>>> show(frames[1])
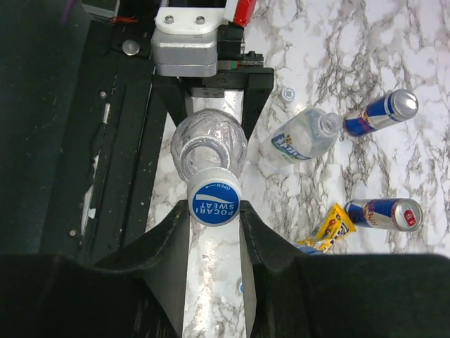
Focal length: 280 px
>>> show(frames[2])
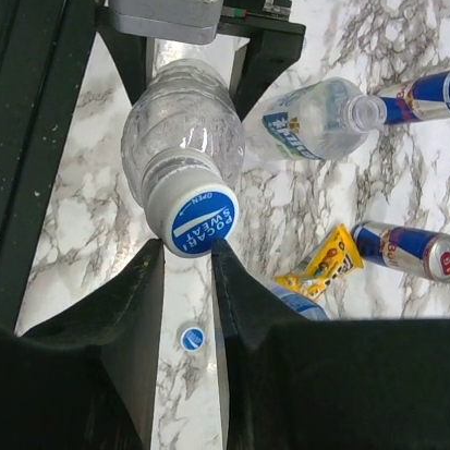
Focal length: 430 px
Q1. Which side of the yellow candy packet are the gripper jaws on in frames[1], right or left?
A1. left

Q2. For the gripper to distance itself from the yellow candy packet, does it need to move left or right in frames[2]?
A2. left

